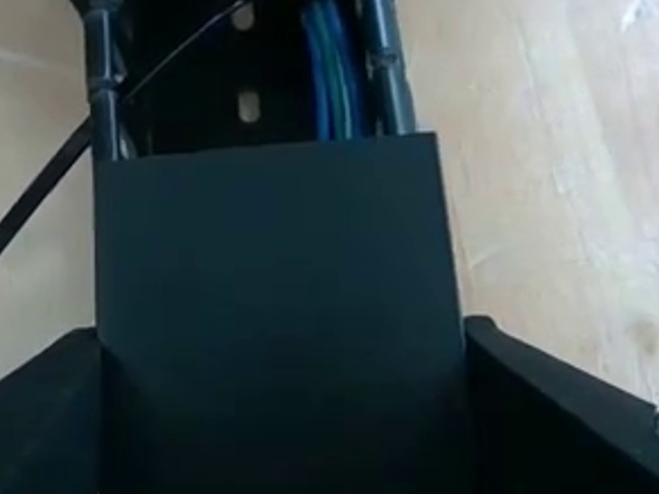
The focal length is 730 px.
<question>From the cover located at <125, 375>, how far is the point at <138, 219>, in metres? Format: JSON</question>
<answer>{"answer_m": 0.02}</answer>
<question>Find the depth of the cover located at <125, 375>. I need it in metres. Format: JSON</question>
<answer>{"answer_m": 0.09}</answer>
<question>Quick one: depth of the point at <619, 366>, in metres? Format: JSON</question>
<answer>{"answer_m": 0.14}</answer>
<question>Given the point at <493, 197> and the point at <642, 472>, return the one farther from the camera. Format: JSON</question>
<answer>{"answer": "point at <493, 197>"}</answer>
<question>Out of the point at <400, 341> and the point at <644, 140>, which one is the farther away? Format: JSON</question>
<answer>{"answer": "point at <644, 140>"}</answer>
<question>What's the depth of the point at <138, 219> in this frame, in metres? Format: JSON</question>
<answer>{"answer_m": 0.09}</answer>
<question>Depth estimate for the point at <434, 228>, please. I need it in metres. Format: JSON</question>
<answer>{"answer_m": 0.10}</answer>
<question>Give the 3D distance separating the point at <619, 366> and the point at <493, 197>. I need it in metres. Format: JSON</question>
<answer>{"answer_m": 0.04}</answer>
